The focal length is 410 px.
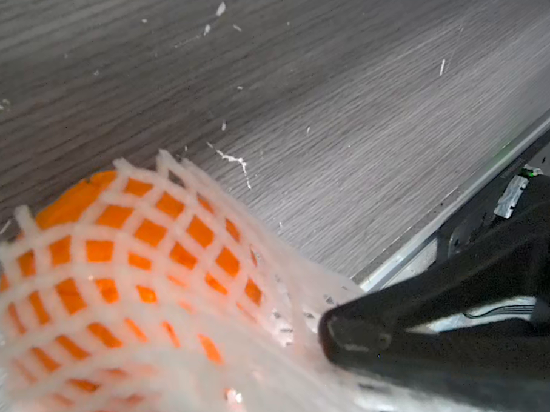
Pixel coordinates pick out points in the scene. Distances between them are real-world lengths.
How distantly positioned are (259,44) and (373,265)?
0.559ft

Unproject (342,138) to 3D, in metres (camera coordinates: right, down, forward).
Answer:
(0.032, -0.031, 0.217)

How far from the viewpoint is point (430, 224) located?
12.55 inches

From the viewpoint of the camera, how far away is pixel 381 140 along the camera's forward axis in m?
0.242

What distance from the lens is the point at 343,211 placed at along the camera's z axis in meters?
0.238

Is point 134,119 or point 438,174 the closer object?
point 134,119

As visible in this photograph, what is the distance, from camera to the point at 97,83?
12.3cm

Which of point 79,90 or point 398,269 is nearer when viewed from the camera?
point 79,90

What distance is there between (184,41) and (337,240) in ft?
0.467

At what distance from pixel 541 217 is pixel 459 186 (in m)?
0.231

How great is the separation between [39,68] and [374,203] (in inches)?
7.77

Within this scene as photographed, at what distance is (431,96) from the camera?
0.262 m

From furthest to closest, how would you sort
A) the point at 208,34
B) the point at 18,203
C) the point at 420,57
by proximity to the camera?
the point at 420,57, the point at 208,34, the point at 18,203

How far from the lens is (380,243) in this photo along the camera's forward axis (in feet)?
0.913

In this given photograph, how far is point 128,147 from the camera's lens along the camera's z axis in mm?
136

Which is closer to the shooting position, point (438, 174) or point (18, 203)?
point (18, 203)

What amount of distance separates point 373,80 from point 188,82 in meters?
0.109

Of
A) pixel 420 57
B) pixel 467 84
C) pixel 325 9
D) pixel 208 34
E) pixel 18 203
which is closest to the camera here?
pixel 18 203

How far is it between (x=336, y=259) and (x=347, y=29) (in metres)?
0.117

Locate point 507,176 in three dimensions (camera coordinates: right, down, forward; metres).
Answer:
(0.188, -0.021, 0.368)

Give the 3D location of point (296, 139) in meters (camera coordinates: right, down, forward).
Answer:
(0.009, -0.028, 0.193)

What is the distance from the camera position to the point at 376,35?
21.0cm

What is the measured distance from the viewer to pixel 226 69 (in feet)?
0.509
